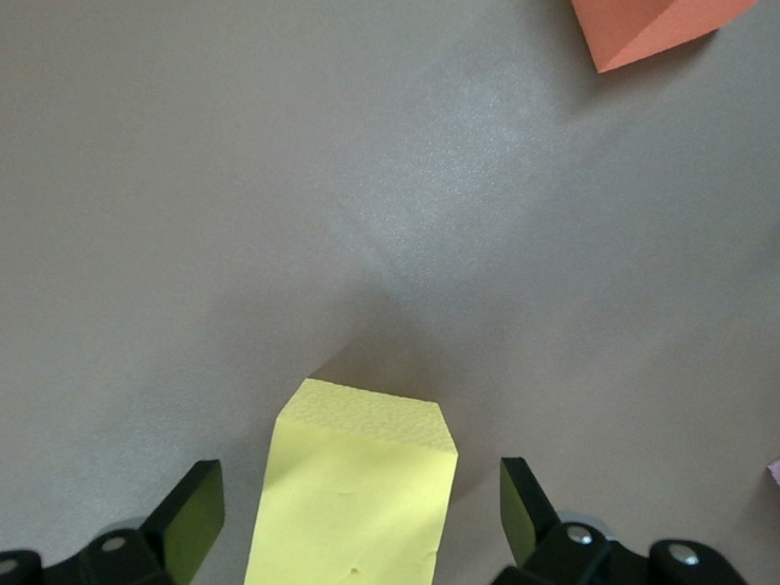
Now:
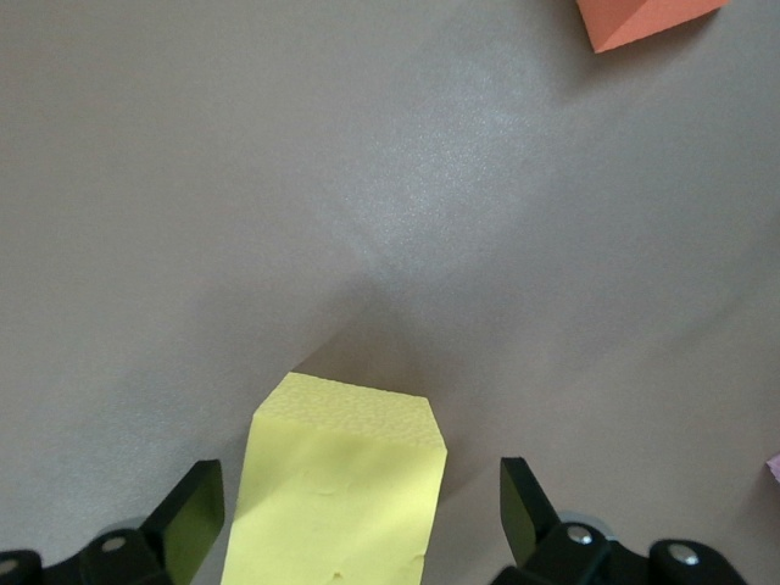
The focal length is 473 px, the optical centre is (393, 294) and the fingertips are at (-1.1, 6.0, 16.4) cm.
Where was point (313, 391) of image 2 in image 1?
[330, 397]
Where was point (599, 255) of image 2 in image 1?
[602, 266]
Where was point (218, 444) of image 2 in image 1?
[238, 446]
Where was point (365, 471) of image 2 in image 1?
[380, 472]
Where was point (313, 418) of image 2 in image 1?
[332, 422]
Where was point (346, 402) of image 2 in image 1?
[361, 407]
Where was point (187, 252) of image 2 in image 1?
[208, 264]
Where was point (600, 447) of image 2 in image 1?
[604, 451]
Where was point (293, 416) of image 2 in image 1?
[312, 420]
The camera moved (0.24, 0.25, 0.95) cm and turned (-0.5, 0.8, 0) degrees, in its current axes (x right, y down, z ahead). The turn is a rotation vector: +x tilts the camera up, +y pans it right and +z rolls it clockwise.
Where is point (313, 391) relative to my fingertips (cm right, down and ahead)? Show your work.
Same point in image 1: (330, 397)
Lens distortion: small
Without the rotation = (330, 397) rotated by (0.5, -0.8, 0) degrees = (323, 393)
Disparity in x = 323 − 313 = 10 px
Pixels from centre = 323 − 393 = -70 px
Depth = (focal length × move right − pixels from centre × move ahead) / disparity = (473 × 0.24 − (-70) × 0.95) / 10 = (113.52 − (-66.5)) / 10 = 180.02 / 10 = 18.0 cm
Right of the camera = (x − centre x) × depth / focal length = (313 − 393) × 18.0 / 473 = -3.0 cm
Down from the camera = (y − centre y) × depth / focal length = (391 − 294) × 18.0 / 473 = 3.7 cm
From the fingertips = (right, down, depth) − fingertips = (-3.0, 3.7, 18.0) − (-1.1, 6.0, 16.4) = (-1.9, -2.3, 1.6) cm
Would the fingertips close on that exact spot? no
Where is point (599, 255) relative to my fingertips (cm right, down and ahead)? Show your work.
Same point in image 1: (602, 266)
Lens distortion: small
Without the rotation = (602, 266) rotated by (0.5, -0.8, 0) degrees = (594, 262)
Disparity in y = 262 − 255 = 7 px, too small to triangulate
Depth by eye ≈ 20.2 cm
Right of the camera = (x − centre x) × depth / focal length = (599 − 393) × 20.2 / 473 = 8.8 cm
Down from the camera = (y − centre y) × depth / focal length = (255 − 294) × 20.2 / 473 = -1.7 cm
From the fingertips = (right, down, depth) − fingertips = (8.8, -1.7, 20.2) − (-1.1, 6.0, 16.4) = (9.9, -7.7, 3.8) cm
Would the fingertips close on that exact spot? no
